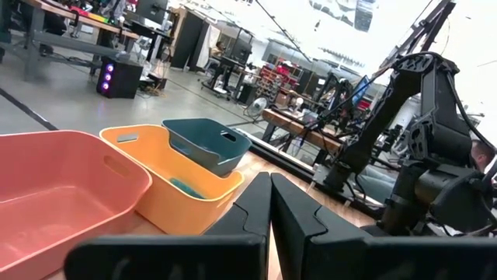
Q1. Ignoring left-right and up-down, how far ahead of the fingers along the tool axis is the orange bin near (183, 214), in centimeters?
A1. Approx. 16.6 centimeters

Q2. Checking alignment with the orange bin near (183, 214): does the arm go left or right?
A2. Left

Q3. by how far is the orange bin near (183, 214) above or below the gripper axis in the wrist cam image
Measure in centimeters.
A3. Down by 13.5 centimeters

